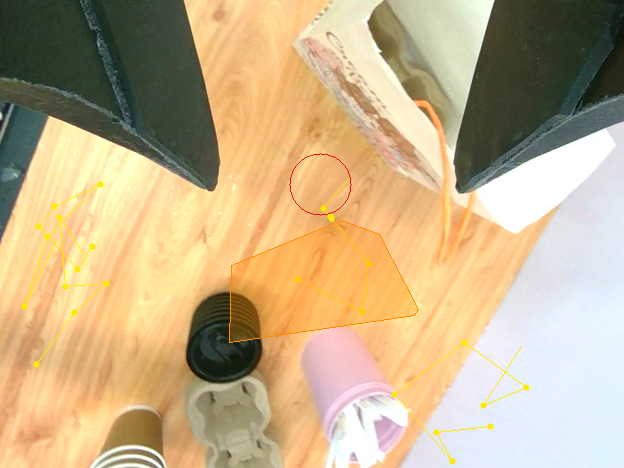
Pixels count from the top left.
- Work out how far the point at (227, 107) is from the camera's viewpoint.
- About 20.1 in.
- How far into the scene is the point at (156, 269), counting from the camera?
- About 21.8 in.
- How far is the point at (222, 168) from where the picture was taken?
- About 20.9 in.
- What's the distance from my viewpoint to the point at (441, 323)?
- About 27.3 in.
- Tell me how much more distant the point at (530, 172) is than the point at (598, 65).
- About 11.9 in.
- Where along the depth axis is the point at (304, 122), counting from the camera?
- About 21.1 in.
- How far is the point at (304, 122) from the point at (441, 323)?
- About 15.8 in.
